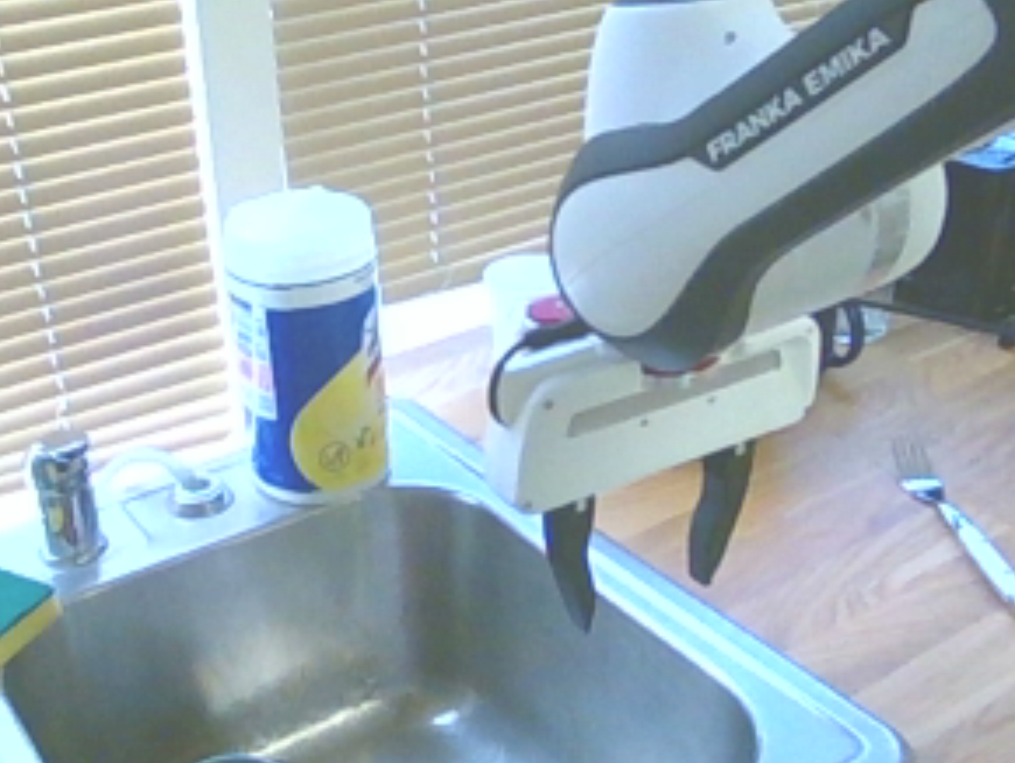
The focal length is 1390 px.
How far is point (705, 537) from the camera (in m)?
0.800
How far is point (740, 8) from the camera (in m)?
0.623
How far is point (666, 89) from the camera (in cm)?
63.1
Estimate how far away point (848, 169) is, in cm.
46.8
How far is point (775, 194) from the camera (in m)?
0.492
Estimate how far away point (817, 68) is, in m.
0.469
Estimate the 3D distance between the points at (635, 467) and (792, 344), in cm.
11.0
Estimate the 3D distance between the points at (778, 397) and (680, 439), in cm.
6.7
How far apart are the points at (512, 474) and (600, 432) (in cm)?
5.2
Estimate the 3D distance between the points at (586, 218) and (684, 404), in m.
0.212
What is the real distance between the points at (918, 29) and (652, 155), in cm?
11.6
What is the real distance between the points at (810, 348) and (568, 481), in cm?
15.7
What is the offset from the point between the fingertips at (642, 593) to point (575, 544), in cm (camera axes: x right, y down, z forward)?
-4.6, -3.8, -5.6
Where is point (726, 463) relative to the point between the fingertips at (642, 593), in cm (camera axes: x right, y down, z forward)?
4.2, -7.7, -2.4
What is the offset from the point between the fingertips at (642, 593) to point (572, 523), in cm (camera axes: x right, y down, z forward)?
-4.9, -5.1, -6.3
